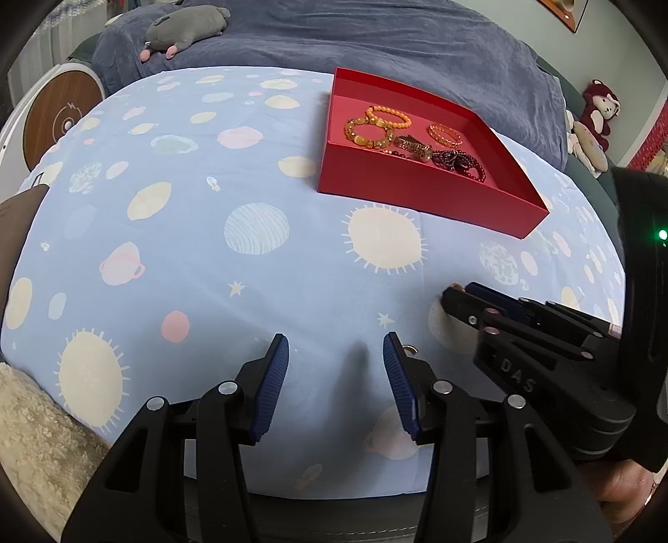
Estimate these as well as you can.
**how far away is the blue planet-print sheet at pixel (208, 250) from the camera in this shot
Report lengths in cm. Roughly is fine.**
Approximately 15 centimetres.

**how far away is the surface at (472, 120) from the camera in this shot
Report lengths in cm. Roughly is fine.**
Approximately 33 centimetres.

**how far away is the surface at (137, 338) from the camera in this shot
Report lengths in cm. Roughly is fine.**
Approximately 12 centimetres.

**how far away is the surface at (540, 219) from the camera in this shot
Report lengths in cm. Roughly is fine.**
Approximately 21 centimetres.

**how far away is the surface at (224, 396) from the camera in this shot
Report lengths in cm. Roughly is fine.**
Approximately 7 centimetres.

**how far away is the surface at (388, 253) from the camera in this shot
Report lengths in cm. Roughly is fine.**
Approximately 18 centimetres.

